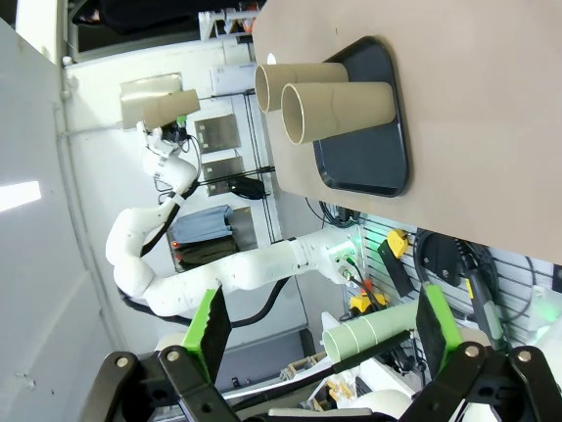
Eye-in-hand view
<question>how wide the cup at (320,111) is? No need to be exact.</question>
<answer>Roughly 3 in.</answer>
